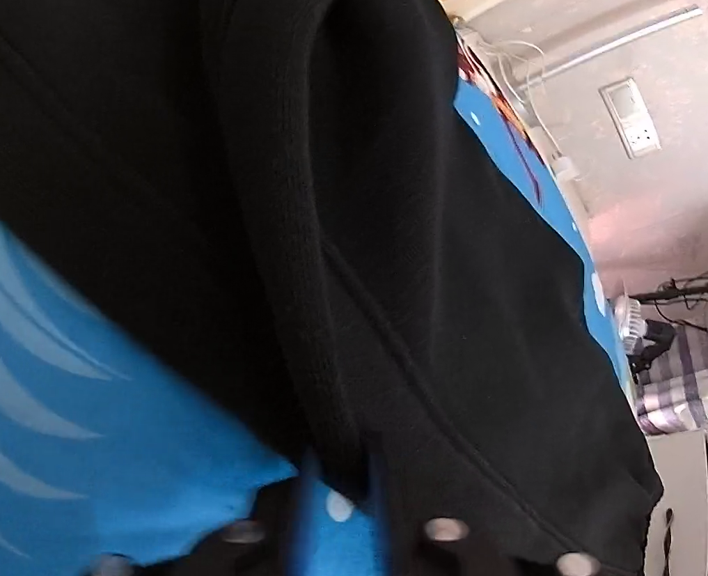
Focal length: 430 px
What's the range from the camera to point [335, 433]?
11.2 cm

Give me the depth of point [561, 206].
52.2 cm

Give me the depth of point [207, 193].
12.5 cm

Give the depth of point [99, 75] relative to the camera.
11.1 cm

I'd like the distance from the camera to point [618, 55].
68.6 cm

